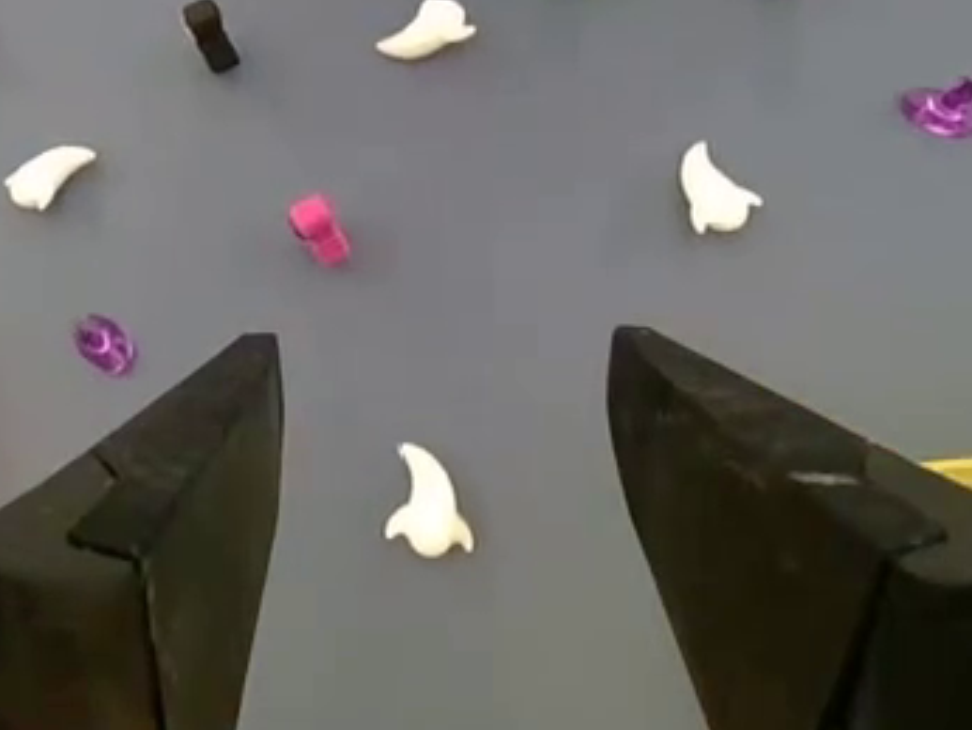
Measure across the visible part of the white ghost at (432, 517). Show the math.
Physical size ≈ 2.6 cm
Edges: (425, 557), (442, 465)
Apparent size = sqrt((442 - 425)^2 + (557 - 465)^2) = 94 px
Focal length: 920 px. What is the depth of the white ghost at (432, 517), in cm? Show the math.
Distance from the camera = focal length * physical size / apparent size = 920 * 2.6 / 94 = 25.4 cm
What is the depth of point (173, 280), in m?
0.31
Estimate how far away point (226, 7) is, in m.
0.34
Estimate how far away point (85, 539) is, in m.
0.06
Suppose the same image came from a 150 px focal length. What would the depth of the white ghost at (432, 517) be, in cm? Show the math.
Distance from the camera = focal length * physical size / apparent size = 150 * 2.6 / 94 = 4.1 cm
